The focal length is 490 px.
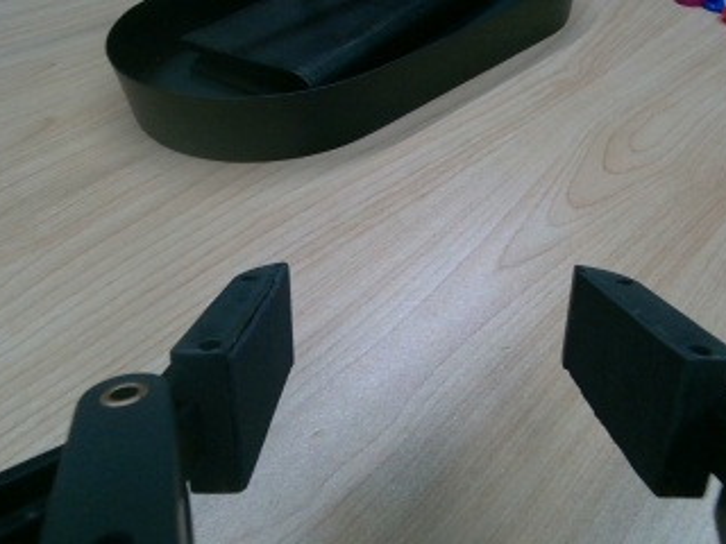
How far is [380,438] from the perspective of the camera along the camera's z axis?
13.3 cm

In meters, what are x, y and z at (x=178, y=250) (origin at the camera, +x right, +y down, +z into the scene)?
(-0.068, -0.008, 0.185)

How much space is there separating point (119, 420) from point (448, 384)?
0.098m

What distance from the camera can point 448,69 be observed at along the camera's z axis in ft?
0.788

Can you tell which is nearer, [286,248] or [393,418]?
[393,418]

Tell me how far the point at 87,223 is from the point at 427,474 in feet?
0.526

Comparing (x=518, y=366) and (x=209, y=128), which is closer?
(x=518, y=366)

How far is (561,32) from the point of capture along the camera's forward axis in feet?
0.962

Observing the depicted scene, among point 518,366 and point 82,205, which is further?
point 82,205

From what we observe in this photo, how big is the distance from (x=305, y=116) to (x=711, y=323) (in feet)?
0.547

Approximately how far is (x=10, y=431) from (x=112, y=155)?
0.434ft

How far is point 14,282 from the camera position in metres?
0.178

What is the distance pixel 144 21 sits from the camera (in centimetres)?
26.7

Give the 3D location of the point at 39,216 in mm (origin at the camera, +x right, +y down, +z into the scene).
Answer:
(-129, -22, 201)

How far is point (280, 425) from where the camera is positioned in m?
0.138

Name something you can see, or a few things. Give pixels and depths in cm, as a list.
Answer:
- black oval tray (243, 125): 20.5 cm
- flat black box (357, 35): 25.1 cm

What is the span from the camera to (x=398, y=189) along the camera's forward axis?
0.203 meters

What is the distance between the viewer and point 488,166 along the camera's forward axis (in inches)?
8.26
